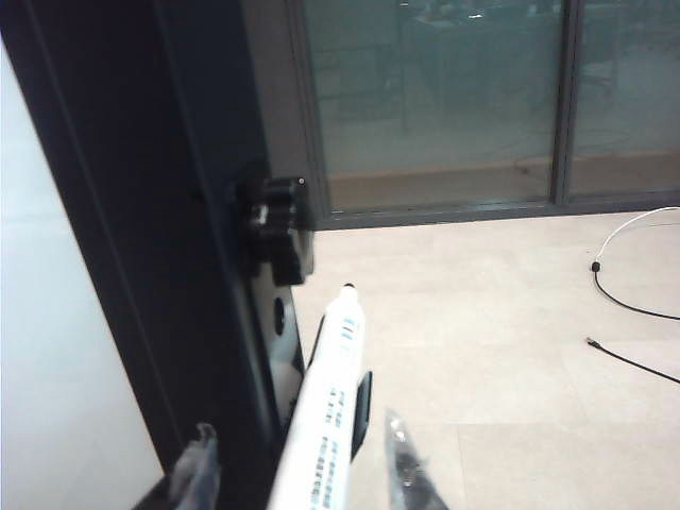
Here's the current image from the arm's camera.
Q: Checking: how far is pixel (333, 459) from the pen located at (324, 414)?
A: 1.3 centimeters
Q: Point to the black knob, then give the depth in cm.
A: (271, 207), 8.7 centimeters
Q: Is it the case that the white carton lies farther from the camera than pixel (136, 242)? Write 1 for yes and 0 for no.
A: I can't answer that: there isn't a white carton in the photo.
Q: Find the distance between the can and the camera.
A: I don't see the can anywhere in the frame.
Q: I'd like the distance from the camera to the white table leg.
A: I can't find the white table leg in this picture.
